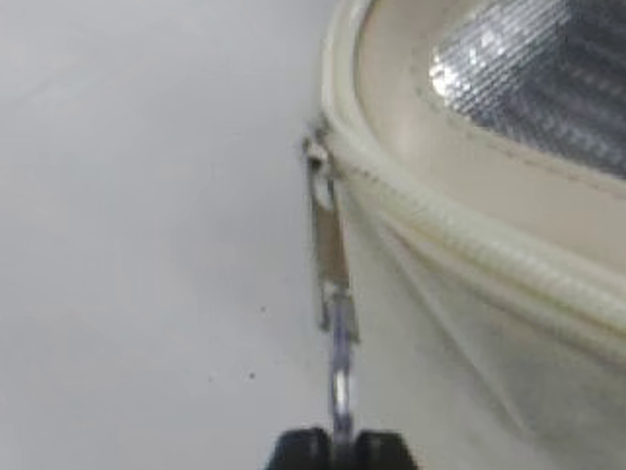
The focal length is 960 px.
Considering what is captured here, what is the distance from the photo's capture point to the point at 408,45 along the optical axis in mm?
145

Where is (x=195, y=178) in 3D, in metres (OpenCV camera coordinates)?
(-0.040, -0.019, 0.324)

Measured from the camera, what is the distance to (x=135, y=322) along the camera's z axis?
297 mm

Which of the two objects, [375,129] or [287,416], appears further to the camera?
[287,416]

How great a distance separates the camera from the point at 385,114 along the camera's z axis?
13.7 cm

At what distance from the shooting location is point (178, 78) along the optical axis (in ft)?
1.152

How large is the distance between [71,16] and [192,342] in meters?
0.159

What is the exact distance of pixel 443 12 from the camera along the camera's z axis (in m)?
0.148

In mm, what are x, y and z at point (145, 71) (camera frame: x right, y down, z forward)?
(-62, -61, 356)

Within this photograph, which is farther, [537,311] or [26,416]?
[26,416]

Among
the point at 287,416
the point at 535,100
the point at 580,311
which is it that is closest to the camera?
the point at 580,311

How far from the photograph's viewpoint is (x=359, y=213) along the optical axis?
0.454 feet

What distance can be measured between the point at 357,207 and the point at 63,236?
20.4cm

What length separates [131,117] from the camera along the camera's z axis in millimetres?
344

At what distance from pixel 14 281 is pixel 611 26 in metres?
0.225

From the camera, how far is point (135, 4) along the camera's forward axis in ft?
1.237

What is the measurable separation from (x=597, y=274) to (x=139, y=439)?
0.611 ft
